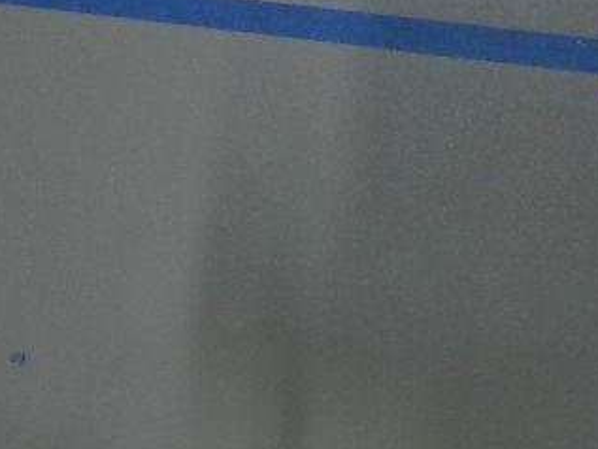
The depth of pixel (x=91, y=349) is 27 centimetres.
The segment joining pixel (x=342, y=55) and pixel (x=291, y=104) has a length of 2 centimetres.
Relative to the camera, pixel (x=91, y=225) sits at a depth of 27 centimetres.
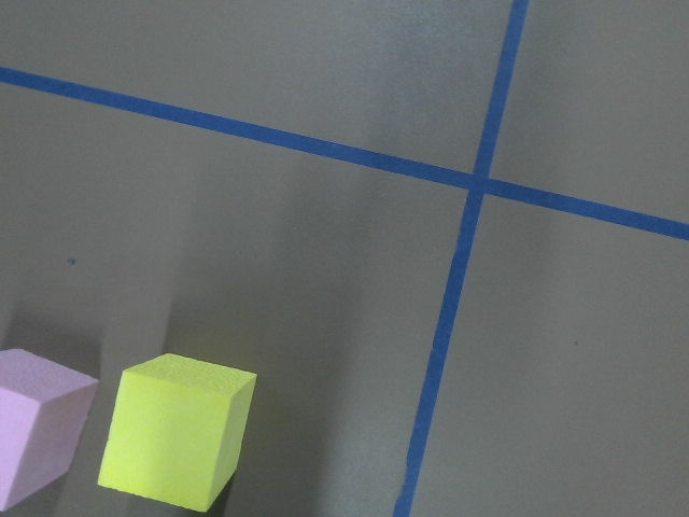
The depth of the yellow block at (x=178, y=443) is 25 centimetres.
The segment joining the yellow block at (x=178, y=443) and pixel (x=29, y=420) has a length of 8 centimetres.
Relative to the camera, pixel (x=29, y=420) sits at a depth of 26 centimetres.
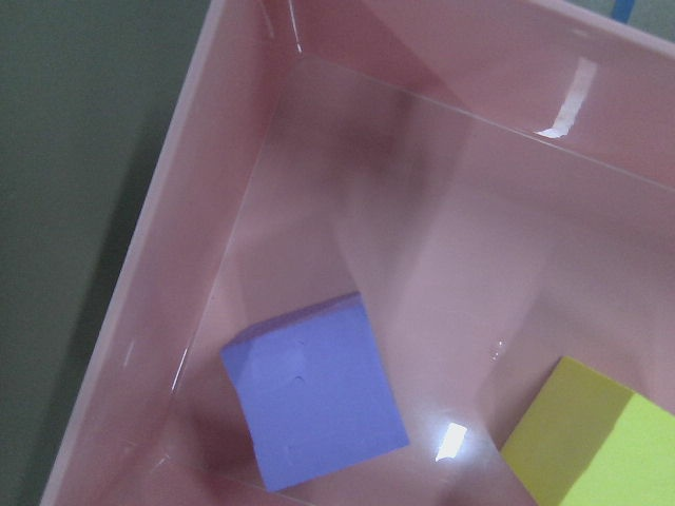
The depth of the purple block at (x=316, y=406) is 19 centimetres.
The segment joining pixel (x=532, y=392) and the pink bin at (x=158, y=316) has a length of 19 centimetres.
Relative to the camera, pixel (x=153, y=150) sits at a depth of 25 centimetres.
